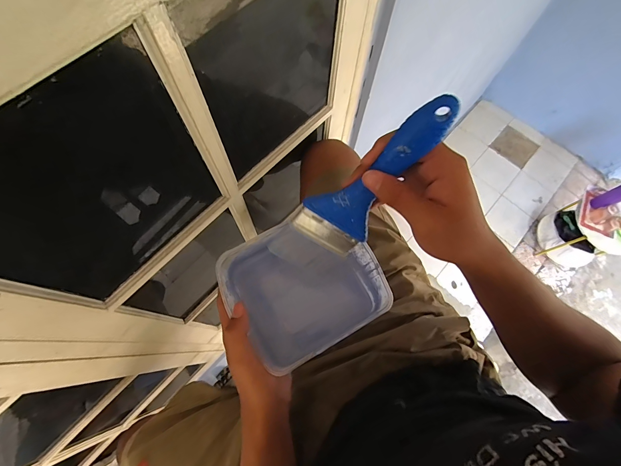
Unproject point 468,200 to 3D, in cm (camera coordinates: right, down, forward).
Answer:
(12.4, -2.5, 24.8)

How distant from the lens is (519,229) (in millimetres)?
2373

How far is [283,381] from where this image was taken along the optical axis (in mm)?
356

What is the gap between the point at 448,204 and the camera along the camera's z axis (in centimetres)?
24.5

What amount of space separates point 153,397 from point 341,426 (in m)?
0.86

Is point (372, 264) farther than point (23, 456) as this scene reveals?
No

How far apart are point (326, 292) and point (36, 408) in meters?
1.57

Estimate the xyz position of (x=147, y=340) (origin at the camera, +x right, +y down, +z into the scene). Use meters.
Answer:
(-0.343, 0.226, 0.661)

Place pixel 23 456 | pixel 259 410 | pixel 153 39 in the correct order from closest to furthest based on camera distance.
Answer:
pixel 153 39 → pixel 259 410 → pixel 23 456

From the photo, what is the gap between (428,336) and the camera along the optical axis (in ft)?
1.46

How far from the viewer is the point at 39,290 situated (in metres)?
0.34

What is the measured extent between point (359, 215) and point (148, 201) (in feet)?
1.90

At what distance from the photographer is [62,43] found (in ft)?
0.67

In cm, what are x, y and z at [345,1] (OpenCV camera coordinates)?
(4.5, -29.9, 40.6)

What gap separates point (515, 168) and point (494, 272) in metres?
2.66

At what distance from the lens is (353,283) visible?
1.367 ft

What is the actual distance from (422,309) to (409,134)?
320 millimetres

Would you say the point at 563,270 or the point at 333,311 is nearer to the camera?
the point at 333,311

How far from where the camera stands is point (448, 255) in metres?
0.26

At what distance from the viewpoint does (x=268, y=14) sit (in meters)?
2.05

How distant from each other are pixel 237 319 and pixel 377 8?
48.6 cm

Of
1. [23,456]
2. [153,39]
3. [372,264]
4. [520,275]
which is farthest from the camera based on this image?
[23,456]

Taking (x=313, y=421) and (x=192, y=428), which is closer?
(x=313, y=421)
